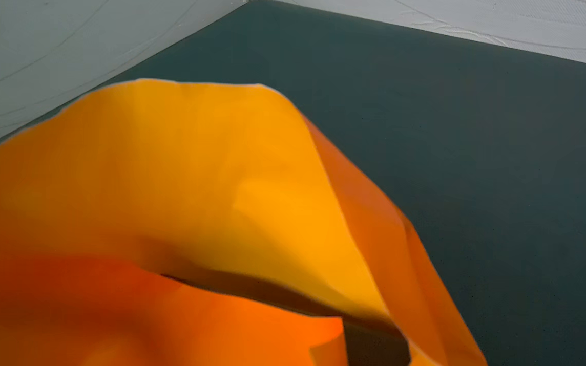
What's the camera depth reading for pixel (237, 46)?
(A) 21cm (B) 65cm (C) 37cm
Answer:
B
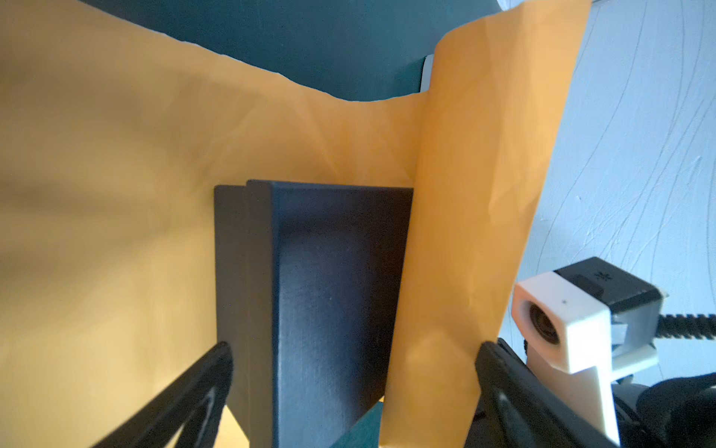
What's the camera depth reading for the gift box near (333, 294)?
(A) 5cm (B) 11cm (C) 1cm (D) 3cm
Answer:
B
